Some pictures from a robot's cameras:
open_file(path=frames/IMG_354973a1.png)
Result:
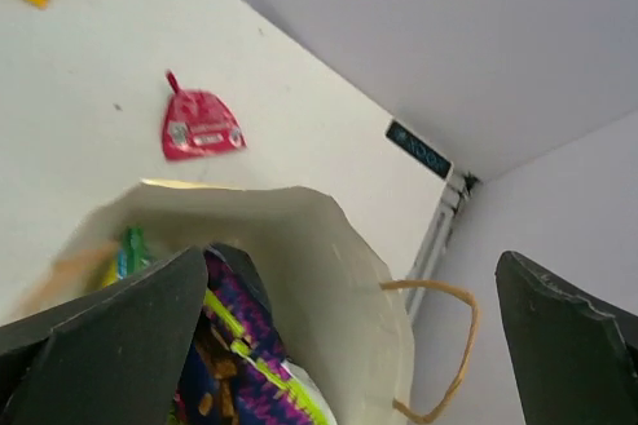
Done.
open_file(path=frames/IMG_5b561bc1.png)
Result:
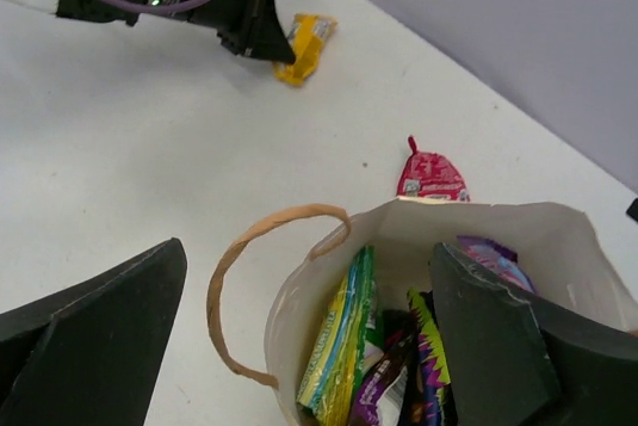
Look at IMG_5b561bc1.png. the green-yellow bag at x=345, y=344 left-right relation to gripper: right
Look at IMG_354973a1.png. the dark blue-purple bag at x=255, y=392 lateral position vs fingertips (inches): 3 left
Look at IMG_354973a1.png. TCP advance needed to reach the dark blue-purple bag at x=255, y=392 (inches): 1
